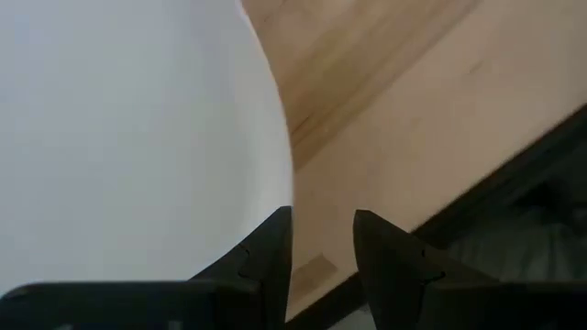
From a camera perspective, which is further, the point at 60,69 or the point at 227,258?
the point at 60,69

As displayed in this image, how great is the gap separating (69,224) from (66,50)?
0.097 metres

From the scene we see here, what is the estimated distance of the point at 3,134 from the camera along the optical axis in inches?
5.91

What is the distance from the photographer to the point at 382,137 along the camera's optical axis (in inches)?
6.34

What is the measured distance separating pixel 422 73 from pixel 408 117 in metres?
0.023

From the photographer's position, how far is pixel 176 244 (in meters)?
0.168

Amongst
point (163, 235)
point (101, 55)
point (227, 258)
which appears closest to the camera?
point (227, 258)

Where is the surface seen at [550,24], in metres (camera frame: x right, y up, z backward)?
(0.124, 0.070, -0.143)

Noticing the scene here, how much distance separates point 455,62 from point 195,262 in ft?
0.576

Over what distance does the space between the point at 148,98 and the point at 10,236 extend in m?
0.121

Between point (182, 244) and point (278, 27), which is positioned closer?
point (278, 27)

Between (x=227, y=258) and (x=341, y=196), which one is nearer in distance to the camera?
(x=227, y=258)

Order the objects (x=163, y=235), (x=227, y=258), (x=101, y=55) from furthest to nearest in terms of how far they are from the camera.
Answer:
(x=163, y=235) → (x=101, y=55) → (x=227, y=258)

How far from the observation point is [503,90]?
0.505ft

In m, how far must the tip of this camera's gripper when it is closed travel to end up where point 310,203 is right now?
0.064

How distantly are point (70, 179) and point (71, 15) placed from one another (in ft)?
0.281

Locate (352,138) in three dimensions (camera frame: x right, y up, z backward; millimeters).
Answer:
(30, 16, -160)

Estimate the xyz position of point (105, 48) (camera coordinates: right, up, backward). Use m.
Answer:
(-0.087, 0.054, -0.133)

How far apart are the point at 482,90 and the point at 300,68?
96 mm

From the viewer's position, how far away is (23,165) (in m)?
0.158

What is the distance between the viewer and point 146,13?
125mm

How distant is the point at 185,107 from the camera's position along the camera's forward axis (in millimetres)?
143

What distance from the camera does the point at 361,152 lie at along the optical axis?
16.4 cm

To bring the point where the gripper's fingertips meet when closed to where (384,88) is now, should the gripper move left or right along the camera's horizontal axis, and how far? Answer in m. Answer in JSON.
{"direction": "right", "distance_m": 0.035}

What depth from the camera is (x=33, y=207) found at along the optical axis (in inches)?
6.57

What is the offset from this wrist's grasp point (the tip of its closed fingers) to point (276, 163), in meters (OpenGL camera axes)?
(-0.020, 0.021, -0.041)

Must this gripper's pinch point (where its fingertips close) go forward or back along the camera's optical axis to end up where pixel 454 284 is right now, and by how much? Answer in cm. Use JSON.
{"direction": "back", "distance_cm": 5.4}
